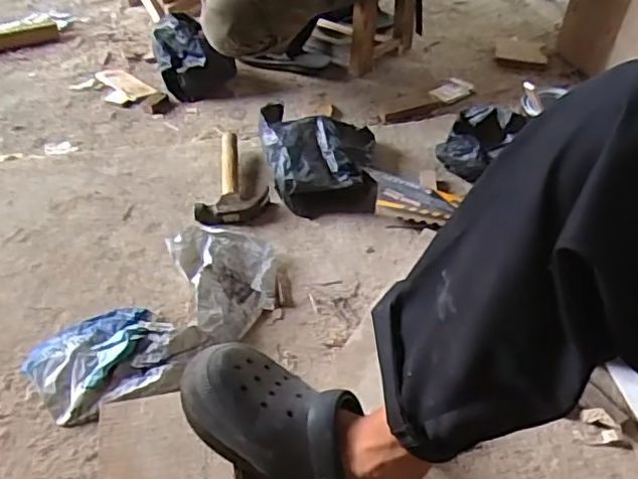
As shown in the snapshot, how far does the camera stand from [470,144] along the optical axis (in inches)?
40.58

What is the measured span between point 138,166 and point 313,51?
0.593 meters

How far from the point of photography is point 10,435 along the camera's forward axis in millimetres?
746

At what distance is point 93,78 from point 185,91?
0.243 m

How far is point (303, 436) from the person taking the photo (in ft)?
1.968

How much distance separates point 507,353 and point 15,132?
3.815 ft

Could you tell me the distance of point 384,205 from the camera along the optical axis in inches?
39.48

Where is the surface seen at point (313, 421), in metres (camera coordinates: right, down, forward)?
(-0.005, 0.177, 0.607)

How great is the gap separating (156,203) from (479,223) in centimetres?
72.7

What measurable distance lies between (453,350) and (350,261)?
0.492 m

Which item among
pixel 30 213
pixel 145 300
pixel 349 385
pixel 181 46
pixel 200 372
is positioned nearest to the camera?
pixel 200 372

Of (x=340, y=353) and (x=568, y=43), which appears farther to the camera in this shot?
(x=568, y=43)

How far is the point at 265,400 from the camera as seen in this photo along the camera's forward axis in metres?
0.616

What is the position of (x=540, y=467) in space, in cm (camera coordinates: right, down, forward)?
(25.7, 26.4, 71.9)

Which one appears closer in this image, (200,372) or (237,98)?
(200,372)

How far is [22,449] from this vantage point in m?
0.732

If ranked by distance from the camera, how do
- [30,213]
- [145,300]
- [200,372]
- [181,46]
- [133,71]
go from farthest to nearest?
[133,71] > [181,46] > [30,213] > [145,300] > [200,372]

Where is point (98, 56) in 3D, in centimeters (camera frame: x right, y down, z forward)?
(-54.9, -45.4, 154.4)

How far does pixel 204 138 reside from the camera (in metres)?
1.236

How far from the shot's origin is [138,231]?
1.010 m

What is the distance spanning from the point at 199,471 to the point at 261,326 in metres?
0.271

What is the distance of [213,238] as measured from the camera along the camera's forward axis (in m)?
0.931

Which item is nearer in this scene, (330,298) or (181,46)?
(330,298)
